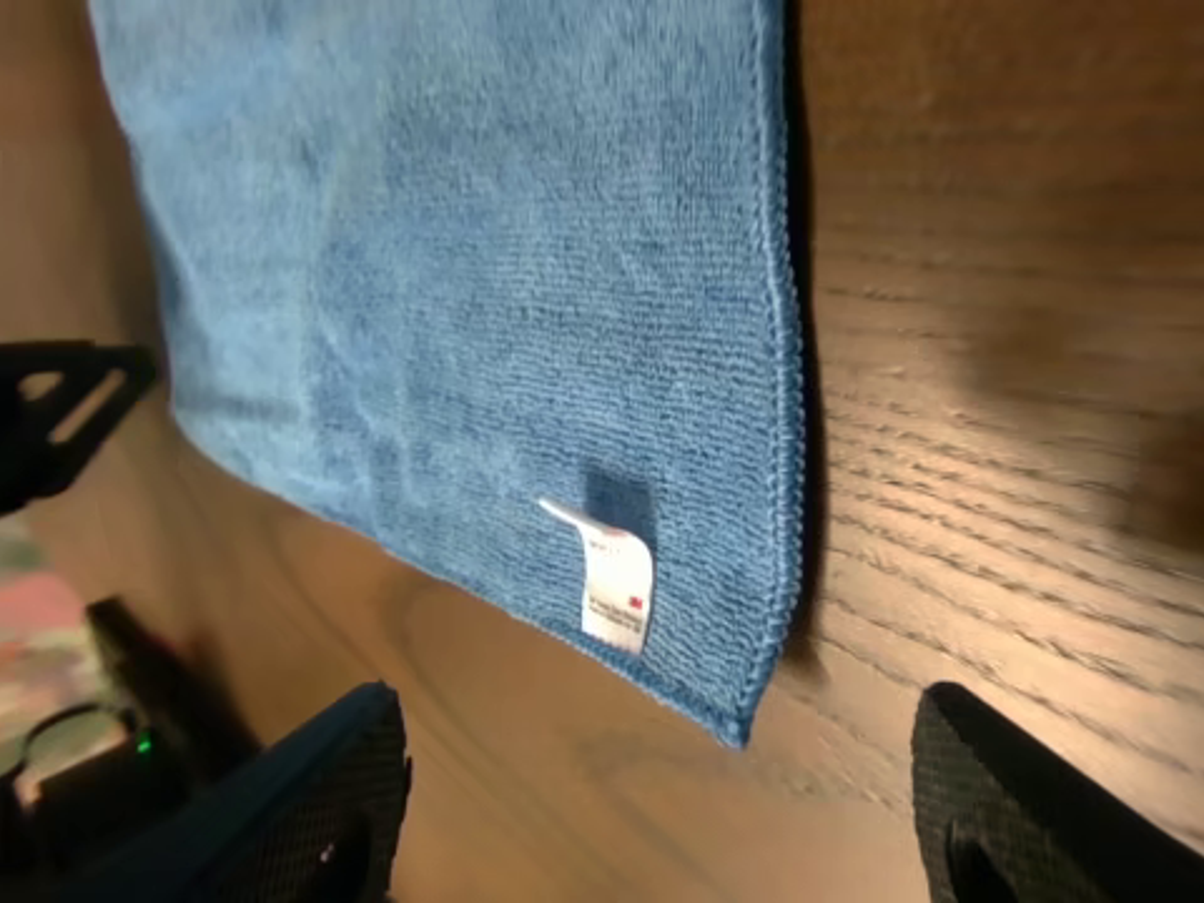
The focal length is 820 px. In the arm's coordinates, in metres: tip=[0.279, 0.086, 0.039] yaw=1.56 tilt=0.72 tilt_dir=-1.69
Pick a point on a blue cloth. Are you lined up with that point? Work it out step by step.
Blue cloth: pixel (465, 179)
Spot straight below the gripper: (868, 574)
Gap right in the image ≈ -0.100 m
Gap up in the image ≈ 0.059 m
Image right, in the arm's axes = (cos(yaw), sin(yaw)) = (cos(1.56), sin(1.56)) = (0.011, 1.000)
Image up, in the arm's axes = (-sin(yaw), cos(yaw)) = (-1.000, 0.011)
Move = gap right × image right + gap up × image up = -0.100 × (0.011, 1.000) + 0.059 × (-1.000, 0.011) = (-0.060, -0.099) m
New position = tip + move = (0.279, 0.086) + (-0.060, -0.099) = (0.219, -0.013) m
Distance to move = √((-0.060)² + (-0.099)²) = 0.116 m
Lined up (within 0.02 m)? 0.116 ≥ 0.02, so no
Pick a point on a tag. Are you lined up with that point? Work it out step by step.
Tag: pixel (615, 610)
Spot straight below the gripper: (868, 574)
Gap right in the image ≈ -0.056 m
Gap up in the image ≈ -0.029 m
Image right, in the arm's axes = (cos(yaw), sin(yaw)) = (cos(1.56), sin(1.56)) = (0.011, 1.000)
Image up, in the arm's axes = (-sin(yaw), cos(yaw)) = (-1.000, 0.011)
Move = gap right × image right + gap up × image up = -0.056 × (0.011, 1.000) + (-0.029) × (-1.000, 0.011) = (0.028, -0.056) m
New position = tip + move = (0.279, 0.086) + (0.028, -0.056) = (0.307, 0.030) m
Distance to move = √(0.028² + (-0.056)²) = 0.063 m
Lined up (within 0.02 m)? 0.063 ≥ 0.02, so no
